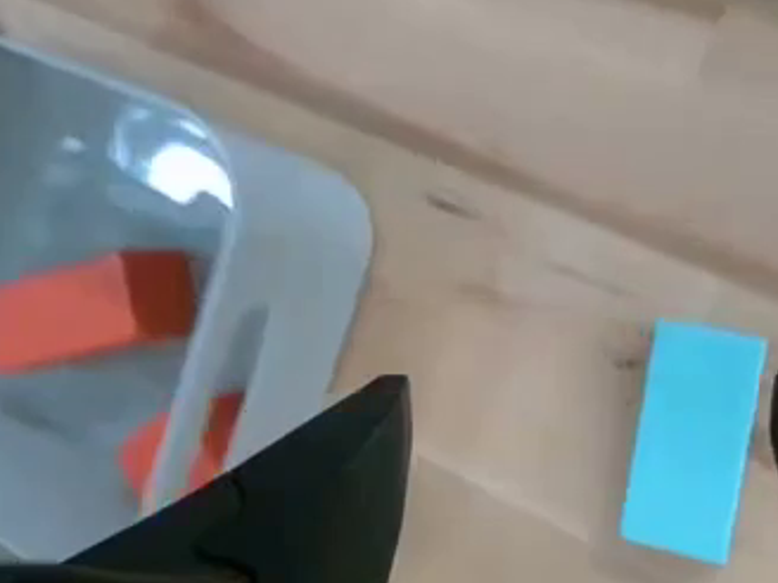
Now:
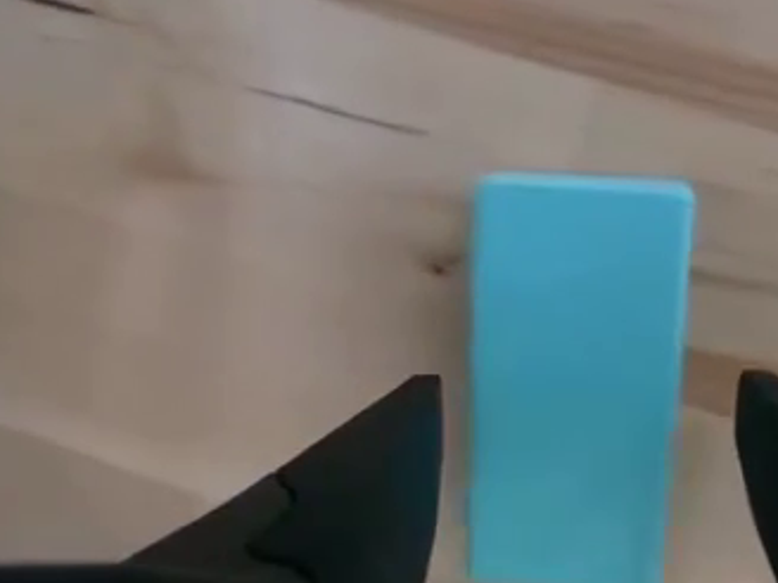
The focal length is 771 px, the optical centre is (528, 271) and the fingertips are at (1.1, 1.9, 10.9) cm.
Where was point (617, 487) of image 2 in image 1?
[709, 493]
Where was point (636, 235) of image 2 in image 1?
[735, 364]
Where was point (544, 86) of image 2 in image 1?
[695, 277]
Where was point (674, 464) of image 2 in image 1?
[742, 489]
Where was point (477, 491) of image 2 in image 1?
[631, 489]
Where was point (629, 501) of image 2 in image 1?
[714, 502]
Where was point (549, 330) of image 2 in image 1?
[684, 404]
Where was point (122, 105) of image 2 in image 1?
[469, 260]
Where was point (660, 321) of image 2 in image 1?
[743, 410]
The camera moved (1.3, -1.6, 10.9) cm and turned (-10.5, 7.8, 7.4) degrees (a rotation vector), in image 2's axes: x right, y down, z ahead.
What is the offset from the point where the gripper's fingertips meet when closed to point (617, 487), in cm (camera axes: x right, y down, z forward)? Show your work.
In image 1: (709, 493)
Lens distortion: small
Corrected for the turn = (709, 493) rotated by (10.5, -7.8, -7.4) degrees = (614, 326)
Parallax in y = 326 − 487 = -161 px
Pixels from centre = 326 − 271 = 55 px
Depth = (focal length × move down − pixels from centre × move ahead) / parallax = (771 × (-1.6) − 55 × 10.9) / (-161) = (-1233.6 − 599.5) / (-161) = -1833.1 / (-161) = 11.4 cm
Right of the camera = (x − centre x) × depth / focal length = (617 − 528) × 11.4 / 771 = 1.3 cm
Down from the camera = (y − centre y) × depth / focal length = (487 − 271) × 11.4 / 771 = 3.2 cm
From the fingertips = (right, down, depth) − fingertips = (1.3, 3.2, 11.4) − (1.1, 1.9, 10.9) = (0.2, 1.3, 0.5) cm
Between the fingers? maybe
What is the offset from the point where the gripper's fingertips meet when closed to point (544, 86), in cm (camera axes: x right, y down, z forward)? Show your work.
In image 1: (695, 277)
Lens distortion: small
Corrected for the turn = (695, 277) rotated by (10.5, -7.8, -7.4) degrees = (580, 121)
Parallax in x = 580 − 544 = 36 px
Pixels from centre = 580 − 528 = 52 px
Depth = (focal length × move right − pixels from centre × move ahead) / parallax = (771 × 1.3 − 52 × 10.9) / 36 = (1002.3 − 566.8) / 36 = 435.5 / 36 = 12.1 cm
Right of the camera = (x − centre x) × depth / focal length = (544 − 528) × 12.1 / 771 = 0.3 cm
Down from the camera = (y − centre y) × depth / focal length = (86 − 271) × 12.1 / 771 = -2.9 cm
From the fingertips = (right, down, depth) − fingertips = (0.3, -2.9, 12.1) − (1.1, 1.9, 10.9) = (-0.8, -4.8, 1.2) cm
Between the fingers? no
